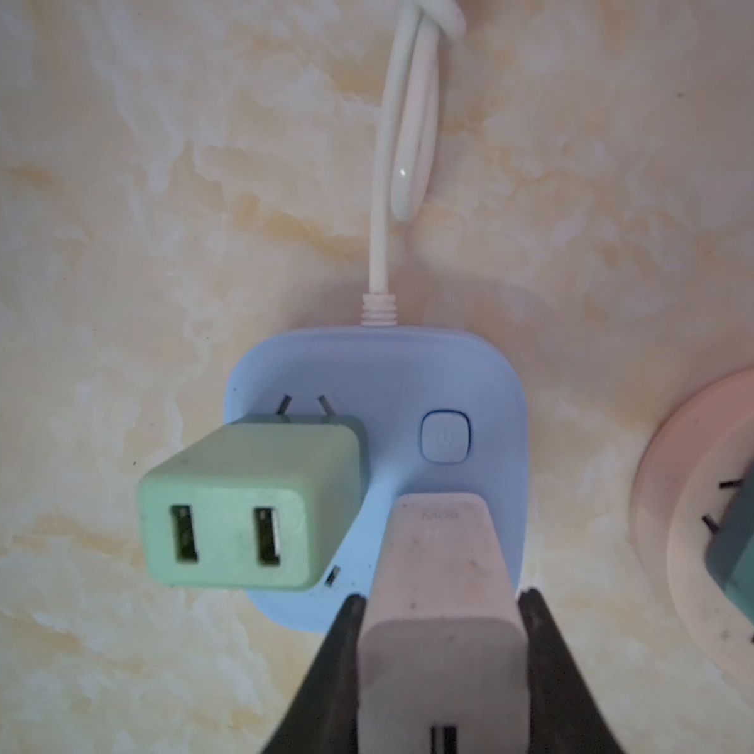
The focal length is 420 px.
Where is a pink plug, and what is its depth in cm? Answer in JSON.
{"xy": [438, 652], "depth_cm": 7.2}
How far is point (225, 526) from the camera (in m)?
0.087
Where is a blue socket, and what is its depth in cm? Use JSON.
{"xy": [487, 391], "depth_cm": 12.9}
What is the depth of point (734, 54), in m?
0.137
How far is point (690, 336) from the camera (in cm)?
15.2
